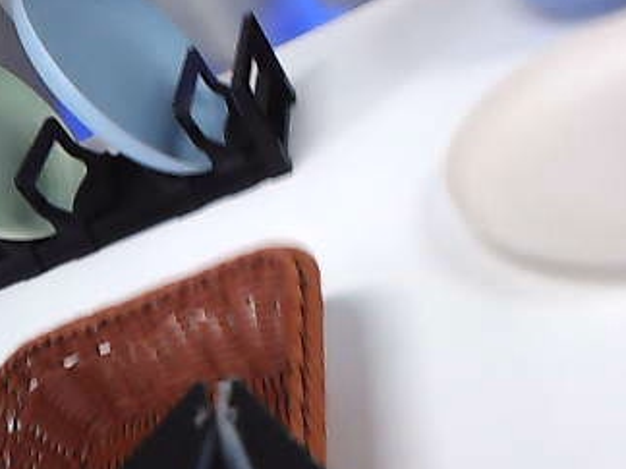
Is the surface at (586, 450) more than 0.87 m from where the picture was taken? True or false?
False
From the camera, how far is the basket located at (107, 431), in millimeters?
461 mm from the camera.
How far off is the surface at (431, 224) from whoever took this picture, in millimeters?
The depth is 505 mm.
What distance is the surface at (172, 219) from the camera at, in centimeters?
Estimated at 64.5 cm.
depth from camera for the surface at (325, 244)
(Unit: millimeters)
The surface at (325, 244) sits about 536 mm away.
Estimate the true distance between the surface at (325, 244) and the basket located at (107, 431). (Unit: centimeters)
They're about 17.2 cm apart.
